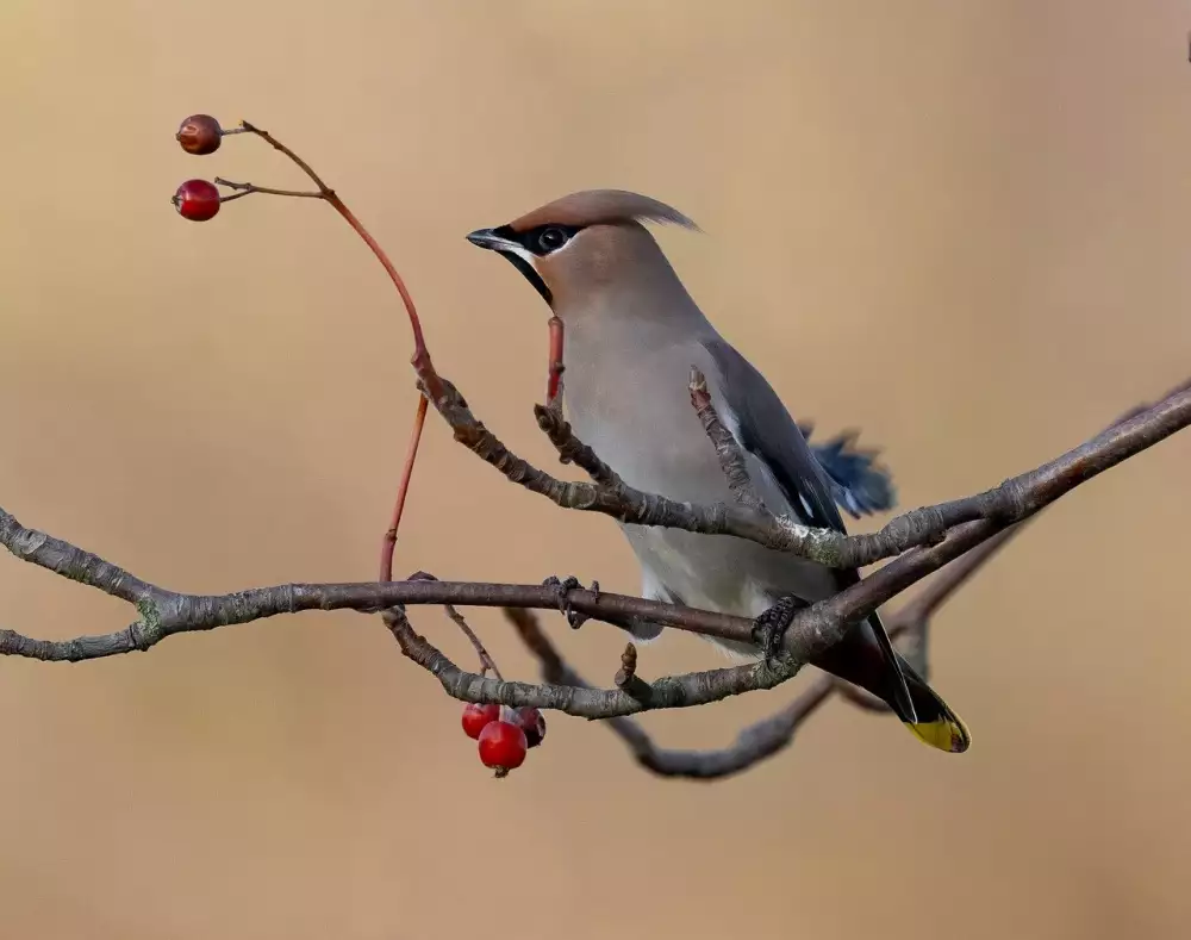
What's the depth of the perched bird in this frame? (Unit: inches) A rough figure will do.
=> Roughly 23 inches
How long is the perched bird in reality? (Unit: inches) A rough figure will do.
=> Roughly 8 inches
